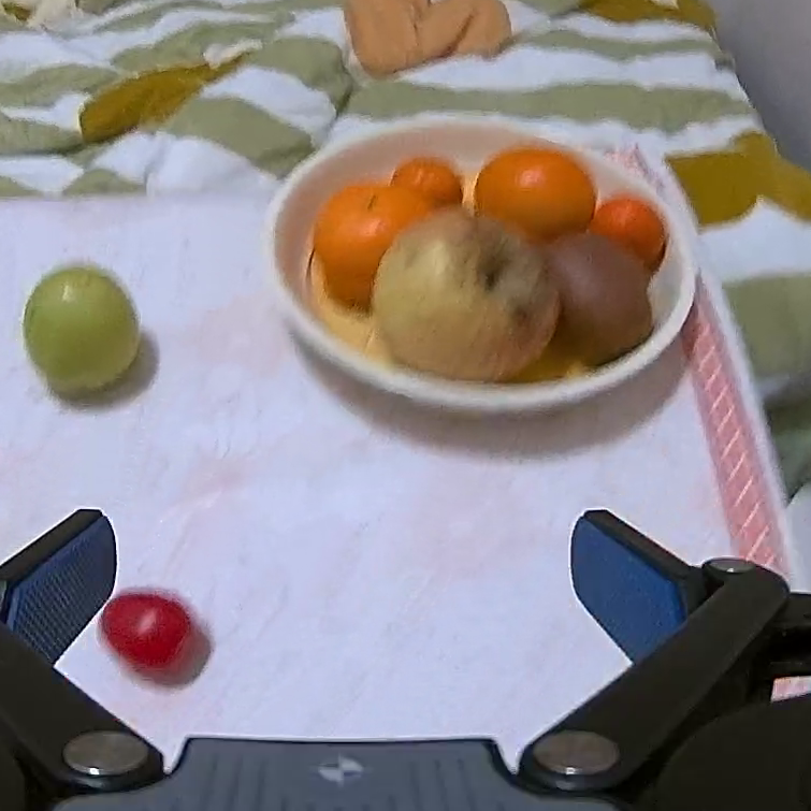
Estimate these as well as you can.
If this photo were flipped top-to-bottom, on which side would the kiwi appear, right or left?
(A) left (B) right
B
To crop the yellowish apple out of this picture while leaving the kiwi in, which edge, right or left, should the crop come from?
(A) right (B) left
B
